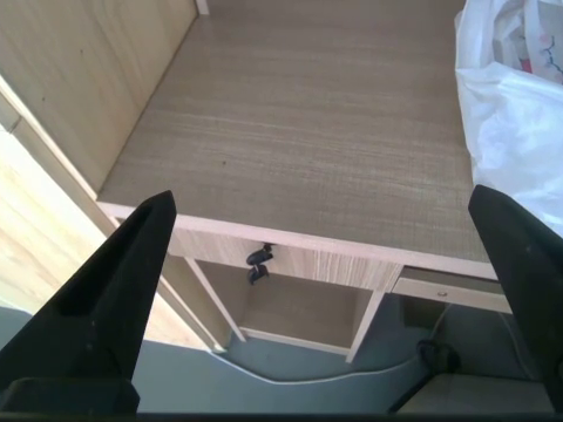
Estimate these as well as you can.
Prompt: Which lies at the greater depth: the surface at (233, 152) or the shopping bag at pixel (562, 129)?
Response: The surface at (233, 152)

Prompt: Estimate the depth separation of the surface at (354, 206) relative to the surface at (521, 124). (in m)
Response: About 0.068m

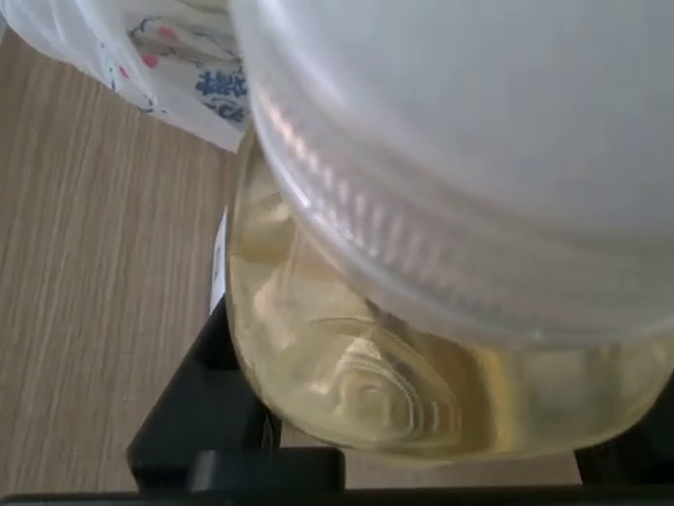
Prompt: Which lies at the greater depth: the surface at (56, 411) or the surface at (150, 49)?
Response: The surface at (150, 49)

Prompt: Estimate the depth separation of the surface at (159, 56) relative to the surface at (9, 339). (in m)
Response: About 0.097m

